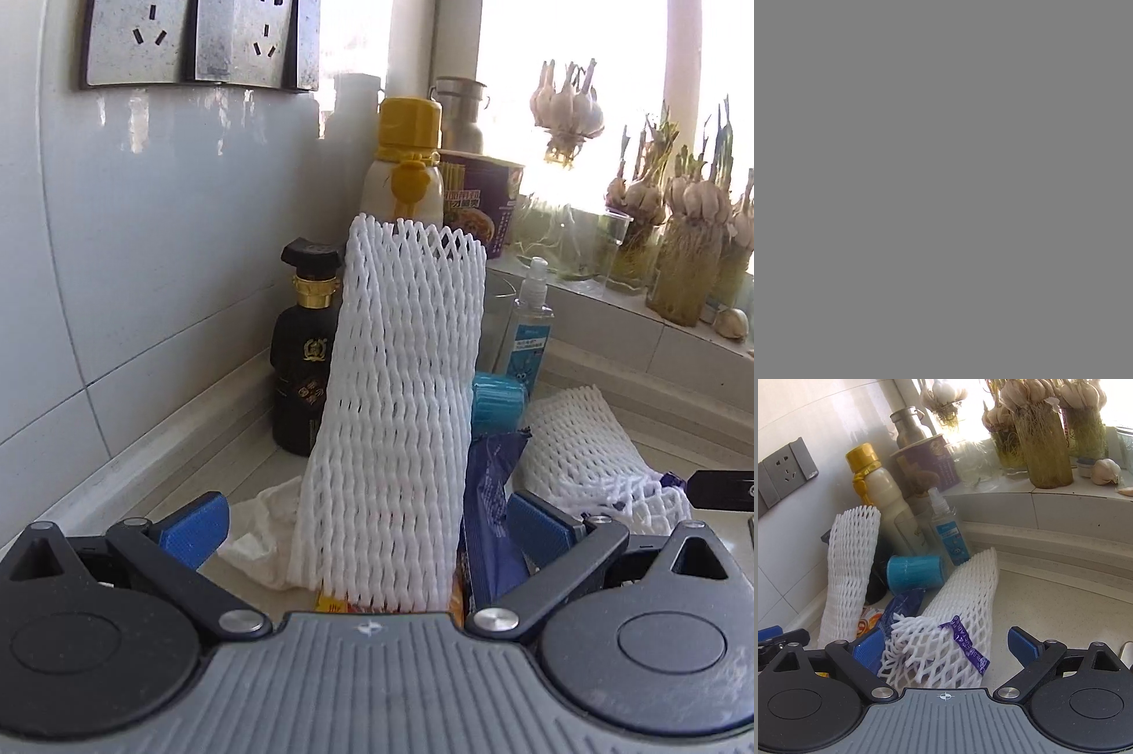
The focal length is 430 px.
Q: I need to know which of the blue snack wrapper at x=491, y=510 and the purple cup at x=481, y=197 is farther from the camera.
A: The purple cup.
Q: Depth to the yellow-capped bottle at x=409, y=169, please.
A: 28.1 cm.
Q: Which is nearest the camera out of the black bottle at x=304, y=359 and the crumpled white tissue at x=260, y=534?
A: The crumpled white tissue.
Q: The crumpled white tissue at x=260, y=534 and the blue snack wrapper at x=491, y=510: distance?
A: 12.9 cm.
